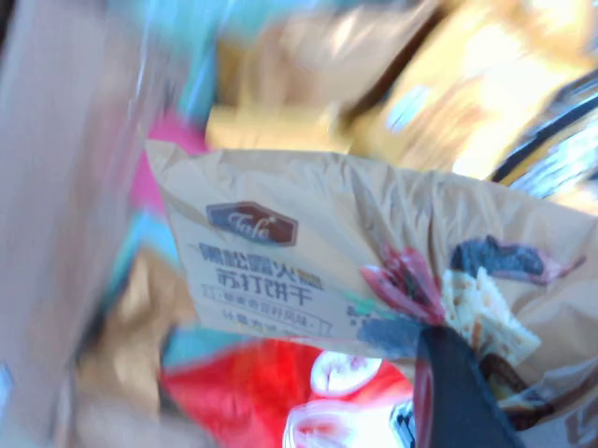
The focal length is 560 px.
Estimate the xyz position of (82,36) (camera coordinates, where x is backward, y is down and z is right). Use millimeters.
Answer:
(-333, -114, -124)

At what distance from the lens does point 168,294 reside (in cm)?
34.1

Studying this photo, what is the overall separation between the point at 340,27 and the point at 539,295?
221 mm

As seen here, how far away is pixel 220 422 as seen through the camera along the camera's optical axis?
1.029ft

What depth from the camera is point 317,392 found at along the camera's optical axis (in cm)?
30.3

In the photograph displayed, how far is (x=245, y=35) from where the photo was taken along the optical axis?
34.2 cm

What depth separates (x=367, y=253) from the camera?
0.121m

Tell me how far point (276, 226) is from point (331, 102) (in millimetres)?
189

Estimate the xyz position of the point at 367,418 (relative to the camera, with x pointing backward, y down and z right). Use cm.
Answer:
(-29.9, 9.9, 3.8)

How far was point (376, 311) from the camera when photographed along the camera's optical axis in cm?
12.6

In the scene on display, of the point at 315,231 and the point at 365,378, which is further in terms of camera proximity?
the point at 365,378

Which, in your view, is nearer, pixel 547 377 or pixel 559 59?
pixel 547 377

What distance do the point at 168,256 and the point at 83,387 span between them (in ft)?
0.310

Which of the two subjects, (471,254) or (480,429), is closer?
(480,429)

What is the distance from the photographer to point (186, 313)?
33.7cm

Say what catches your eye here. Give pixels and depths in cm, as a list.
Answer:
- tan snack (374, 253): 12.1 cm

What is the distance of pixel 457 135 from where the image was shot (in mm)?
279

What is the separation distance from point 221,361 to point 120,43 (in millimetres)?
196
